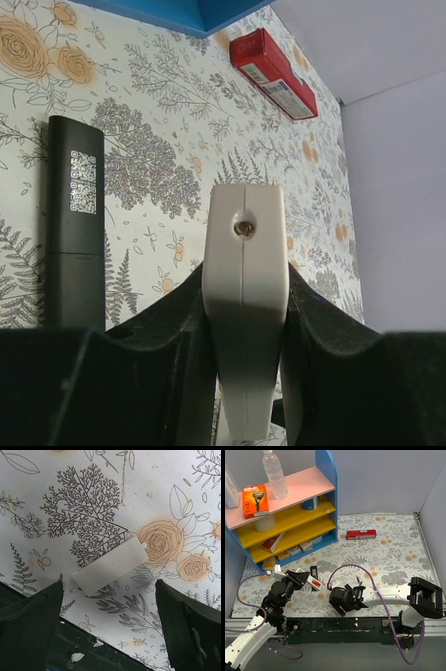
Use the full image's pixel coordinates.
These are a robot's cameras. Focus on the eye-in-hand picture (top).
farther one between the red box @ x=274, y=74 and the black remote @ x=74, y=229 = The red box.
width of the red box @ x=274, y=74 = 2.2 inches.
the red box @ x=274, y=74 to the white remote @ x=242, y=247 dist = 18.2 inches.
